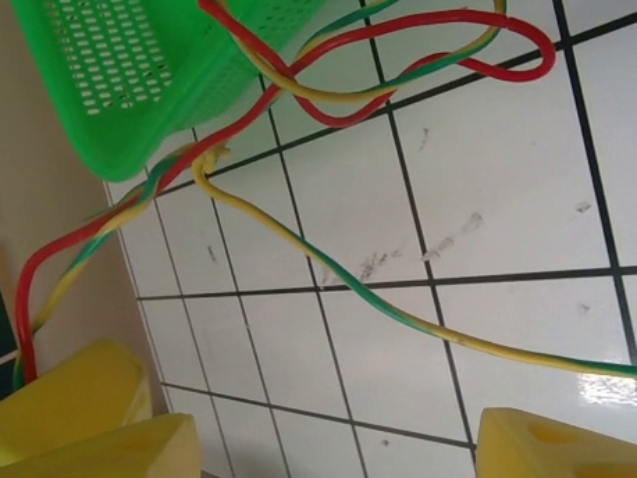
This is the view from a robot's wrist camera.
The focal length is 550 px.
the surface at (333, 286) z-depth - 15 in
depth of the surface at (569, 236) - 10 in
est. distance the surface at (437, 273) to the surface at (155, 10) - 12 in
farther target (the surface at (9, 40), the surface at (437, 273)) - The surface at (9, 40)
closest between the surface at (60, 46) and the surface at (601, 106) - The surface at (601, 106)
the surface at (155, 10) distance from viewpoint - 17 in
